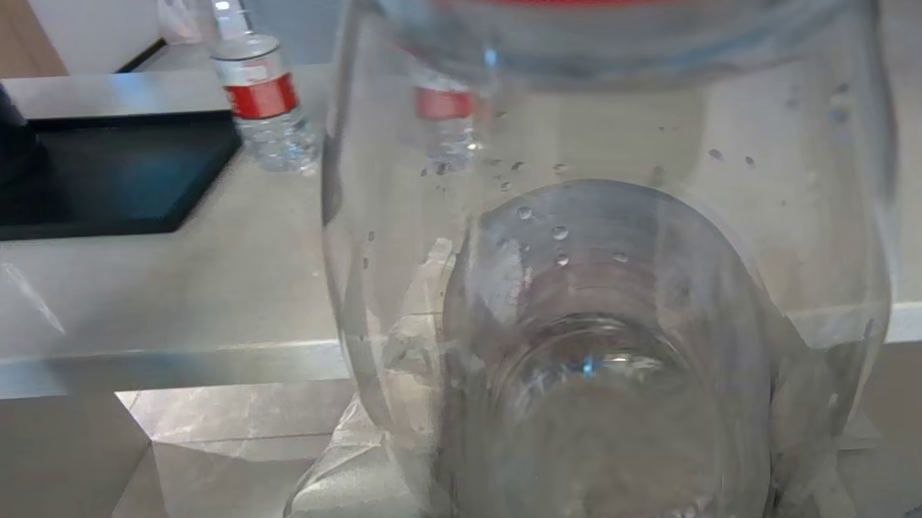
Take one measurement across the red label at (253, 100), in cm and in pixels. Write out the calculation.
Actual size ≈ 5.9 cm
Opposite edges: (231, 105), (294, 92)
Size in the image = √((294 − 231)² + (105 − 92)²) = 64 px
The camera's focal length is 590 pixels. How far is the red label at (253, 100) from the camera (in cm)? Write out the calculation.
Distance = focal length × actual size / size in the image = 590 × 5.9 / 64 = 54.4 cm
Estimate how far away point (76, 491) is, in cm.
116.5
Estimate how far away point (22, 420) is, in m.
1.060
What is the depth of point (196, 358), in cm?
41.4
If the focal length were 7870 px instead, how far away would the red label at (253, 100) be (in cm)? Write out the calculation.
Distance = focal length × actual size / size in the image = 7870 × 5.9 / 64 = 725.5 cm
